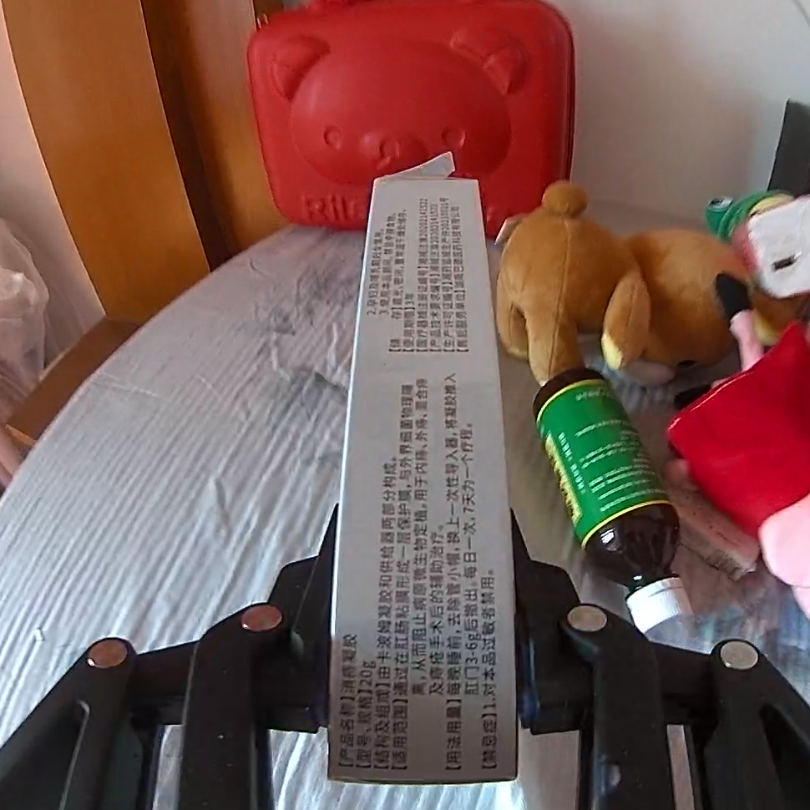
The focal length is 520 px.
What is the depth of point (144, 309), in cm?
69.9
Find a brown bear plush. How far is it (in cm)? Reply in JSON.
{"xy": [596, 294], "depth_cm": 26.7}
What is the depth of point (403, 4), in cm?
33.4
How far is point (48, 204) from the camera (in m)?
0.784
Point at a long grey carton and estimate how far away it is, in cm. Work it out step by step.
Pixel: (421, 369)
Edge pixels: (341, 469), (506, 472)
Span in the image = √((506 - 341)² + (472 - 469)²) = 165 px
True span ≈ 2.9 cm
Depth = focal length · true span / span in the image = 520 · 2.9 / 165 = 9.1 cm
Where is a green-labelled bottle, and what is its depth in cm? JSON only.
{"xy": [604, 478], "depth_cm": 23.0}
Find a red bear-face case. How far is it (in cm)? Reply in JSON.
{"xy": [412, 102], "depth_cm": 36.3}
